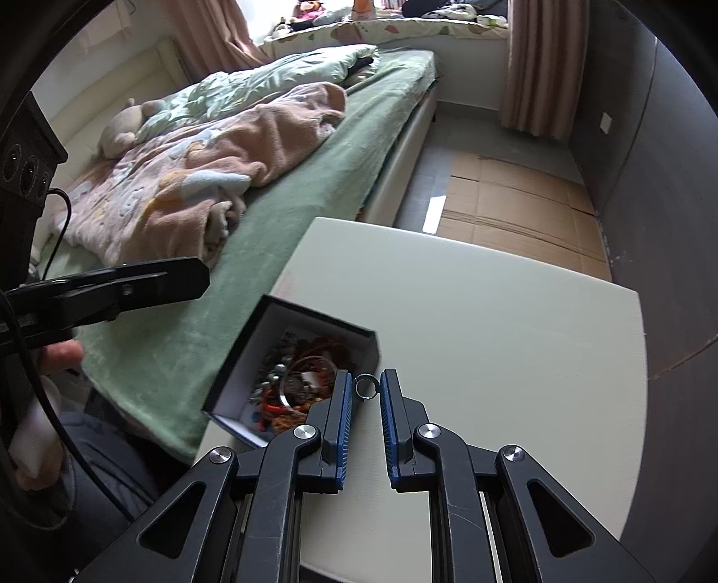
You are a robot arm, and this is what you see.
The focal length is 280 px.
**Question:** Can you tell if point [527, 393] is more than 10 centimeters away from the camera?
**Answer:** Yep.

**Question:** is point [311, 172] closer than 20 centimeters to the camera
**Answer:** Nope.

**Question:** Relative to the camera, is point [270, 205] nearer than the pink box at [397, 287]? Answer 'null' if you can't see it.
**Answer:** null

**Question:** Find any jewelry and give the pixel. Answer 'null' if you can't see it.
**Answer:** [296, 381]

